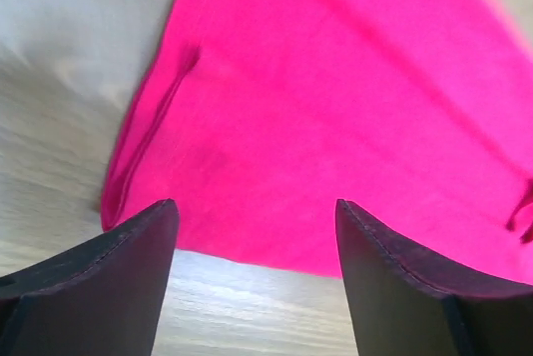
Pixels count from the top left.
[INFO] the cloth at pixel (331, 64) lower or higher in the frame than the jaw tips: higher
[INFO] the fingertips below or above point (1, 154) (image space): below
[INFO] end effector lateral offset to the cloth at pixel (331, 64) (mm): right: 46
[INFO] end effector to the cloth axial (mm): 132
